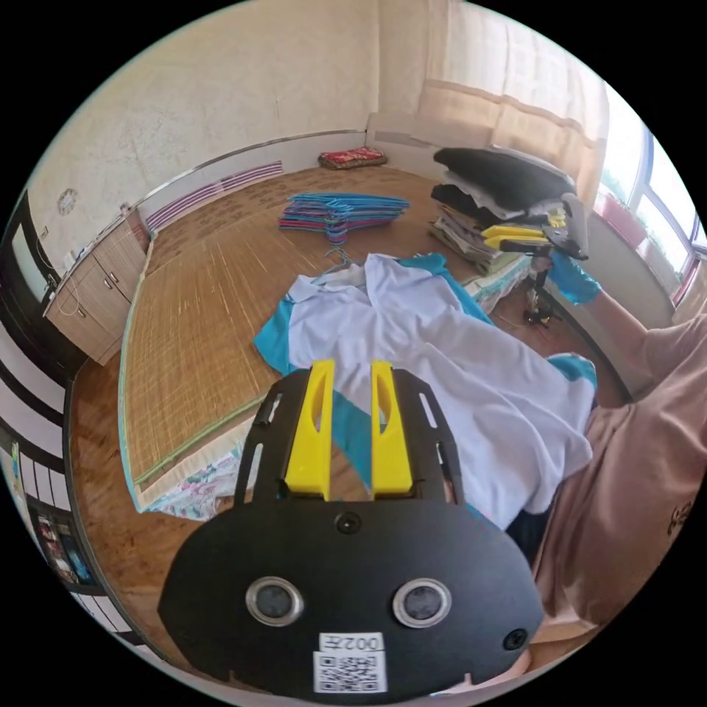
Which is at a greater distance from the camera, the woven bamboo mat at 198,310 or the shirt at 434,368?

The woven bamboo mat, by depth.

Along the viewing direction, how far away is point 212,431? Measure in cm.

32.9 cm, roughly.

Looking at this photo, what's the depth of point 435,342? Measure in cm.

41.9 cm from the camera.

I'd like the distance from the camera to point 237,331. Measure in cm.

That's 45.5 cm.

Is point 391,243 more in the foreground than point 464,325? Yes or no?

no

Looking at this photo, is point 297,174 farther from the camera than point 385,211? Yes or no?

yes

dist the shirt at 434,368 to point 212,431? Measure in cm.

Approximately 44.8 cm.

